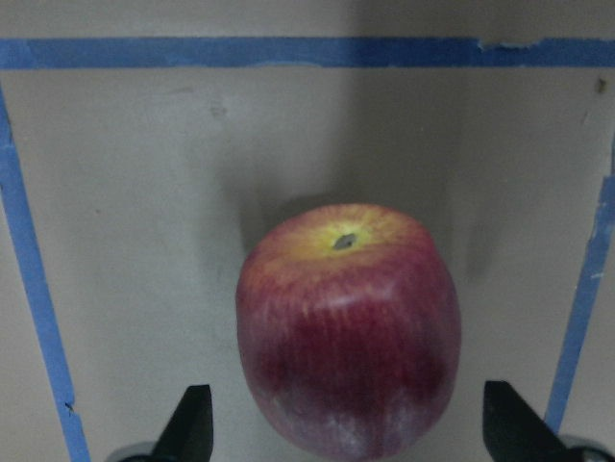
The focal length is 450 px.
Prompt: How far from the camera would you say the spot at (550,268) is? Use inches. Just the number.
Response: 7.7

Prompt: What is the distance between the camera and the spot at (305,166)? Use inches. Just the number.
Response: 6.9

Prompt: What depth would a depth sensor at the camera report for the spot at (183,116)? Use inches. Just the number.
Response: 6.5

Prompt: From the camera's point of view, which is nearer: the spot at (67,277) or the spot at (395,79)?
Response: spot at (395,79)

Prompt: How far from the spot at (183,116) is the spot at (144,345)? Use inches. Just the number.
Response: 4.1

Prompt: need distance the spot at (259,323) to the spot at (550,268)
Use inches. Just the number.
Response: 5.4

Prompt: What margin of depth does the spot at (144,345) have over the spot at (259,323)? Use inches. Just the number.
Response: 2.8

